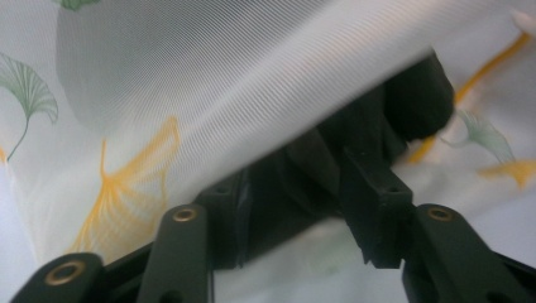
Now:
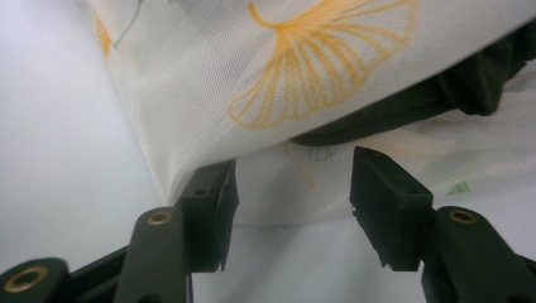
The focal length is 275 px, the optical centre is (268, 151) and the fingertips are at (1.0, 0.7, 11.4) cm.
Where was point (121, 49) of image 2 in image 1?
[13, 165]
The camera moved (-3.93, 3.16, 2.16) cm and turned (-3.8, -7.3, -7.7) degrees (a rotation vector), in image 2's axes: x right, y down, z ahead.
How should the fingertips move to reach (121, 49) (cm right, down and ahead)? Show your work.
Same point in image 1: (13, 165)
Lens distortion: small
Without the rotation = (13, 165) rotated by (3.8, 7.3, 7.7) degrees = (72, 118)
Parallax in y = 118 - 49 = 69 px
Pixels from centre = 118 - 151 = -33 px
Depth = (focal length * move down - pixels from centre * move ahead) / parallax = (275 * 3.16 - (-33) * 2.16) / 69 = (869 - (-71.28)) / 69 = 940.28 / 69 = 13.6 cm
Right of the camera = (x - centre x) * depth / focal length = (121 - 268) * 13.6 / 275 = -7.3 cm
Down from the camera = (y - centre y) * depth / focal length = (49 - 151) * 13.6 / 275 = -5.0 cm
From the fingertips = (right, down, depth) - fingertips = (-7.3, -5.0, 13.6) - (1.0, 0.7, 11.4) = (-8.3, -5.7, 2.2) cm
Between the fingers? no
